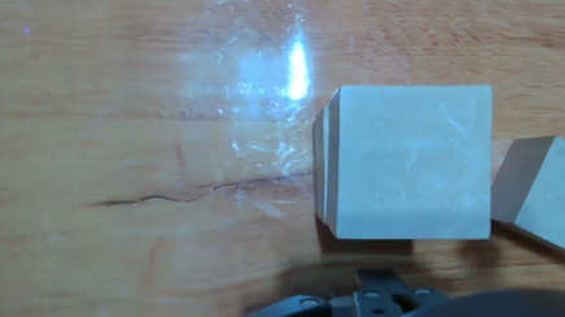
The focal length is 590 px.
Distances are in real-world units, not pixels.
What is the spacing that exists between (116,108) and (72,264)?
0.362ft

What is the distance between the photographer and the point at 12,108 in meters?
0.40

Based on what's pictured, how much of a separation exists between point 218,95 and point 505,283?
0.23 m

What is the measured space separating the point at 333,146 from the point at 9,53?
0.886 feet

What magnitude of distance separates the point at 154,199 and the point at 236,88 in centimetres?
9.4

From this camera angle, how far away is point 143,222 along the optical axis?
1.319 feet

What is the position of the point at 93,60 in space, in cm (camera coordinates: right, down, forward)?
(-13.0, -6.7, 40.2)

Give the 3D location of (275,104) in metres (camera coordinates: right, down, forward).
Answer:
(-0.005, -0.037, 0.403)

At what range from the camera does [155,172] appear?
15.83 inches

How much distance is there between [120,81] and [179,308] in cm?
16.1

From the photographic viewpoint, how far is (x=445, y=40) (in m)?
0.40

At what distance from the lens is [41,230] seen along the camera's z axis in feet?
1.32

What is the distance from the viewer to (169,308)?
40.2cm

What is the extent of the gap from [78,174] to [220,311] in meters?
0.13

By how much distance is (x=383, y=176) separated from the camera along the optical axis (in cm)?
22.4

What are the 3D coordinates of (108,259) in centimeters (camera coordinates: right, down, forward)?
(-11.8, 6.9, 40.2)

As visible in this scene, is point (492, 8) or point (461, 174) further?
point (492, 8)

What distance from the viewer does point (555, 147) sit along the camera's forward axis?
340 millimetres

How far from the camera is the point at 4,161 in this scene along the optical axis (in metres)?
0.40

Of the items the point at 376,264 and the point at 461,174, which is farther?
the point at 376,264
